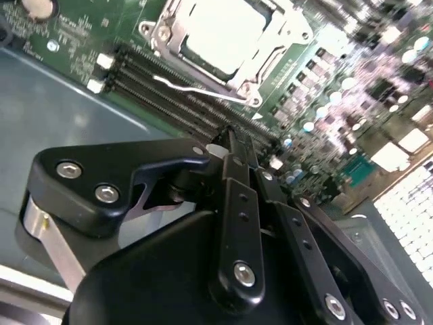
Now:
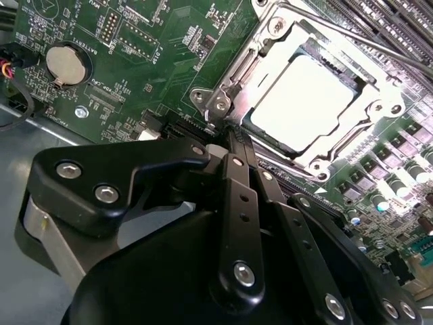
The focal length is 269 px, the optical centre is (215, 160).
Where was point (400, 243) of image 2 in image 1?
[333, 168]
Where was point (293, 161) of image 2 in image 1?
[227, 84]
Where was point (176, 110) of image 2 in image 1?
[130, 43]
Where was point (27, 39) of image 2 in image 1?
out of view
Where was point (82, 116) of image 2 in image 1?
[53, 49]
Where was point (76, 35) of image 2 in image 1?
out of view
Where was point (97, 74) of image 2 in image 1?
[63, 10]
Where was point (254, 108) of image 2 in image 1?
[188, 35]
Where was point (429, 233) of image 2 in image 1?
[350, 152]
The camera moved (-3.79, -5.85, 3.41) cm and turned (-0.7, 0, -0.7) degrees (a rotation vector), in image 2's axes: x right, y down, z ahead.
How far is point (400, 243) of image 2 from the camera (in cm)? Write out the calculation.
In image 1: (333, 168)
Lens distortion: small
Corrected for the turn = (333, 168) rotated by (0.7, 0, 0.7) degrees = (333, 166)
Shift in y = 166 − 243 = -77 px
Pixels from centre = 166 − 160 = 6 px
Depth = (focal length × move down − pixels from centre × move ahead) ÷ shift = (269 × (-5.85) − 6 × 3.41) ÷ (-77) = (-1573.65 − 20.46) ÷ (-77) = -1594.11 ÷ (-77) = 20.7 cm
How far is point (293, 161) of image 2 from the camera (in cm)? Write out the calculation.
In image 1: (227, 84)
Lens distortion: small
Corrected for the turn = (227, 84) rotated by (0.7, 0, 0.7) degrees = (228, 81)
Shift in y = 81 − 161 = -80 px
Pixels from centre = 81 − 160 = -79 px
Depth = (focal length × move down − pixels from centre × move ahead) ÷ shift = (269 × (-5.85) − (-79) × 3.41) ÷ (-80) = (-1573.65 − (-269.39)) ÷ (-80) = -1304.26 ÷ (-80) = 16.3 cm
